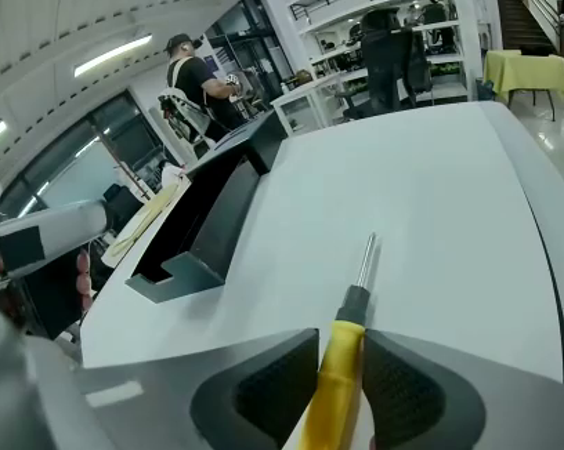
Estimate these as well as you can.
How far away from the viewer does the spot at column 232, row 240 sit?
around 250 mm
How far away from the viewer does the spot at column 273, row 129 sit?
around 456 mm
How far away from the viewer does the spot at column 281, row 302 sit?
around 158 mm
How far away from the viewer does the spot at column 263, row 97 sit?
around 5653 mm
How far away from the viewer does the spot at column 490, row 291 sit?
around 76 mm
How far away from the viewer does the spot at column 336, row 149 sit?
around 309 mm
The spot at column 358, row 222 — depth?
around 174 mm
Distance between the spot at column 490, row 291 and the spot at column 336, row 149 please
around 283 mm
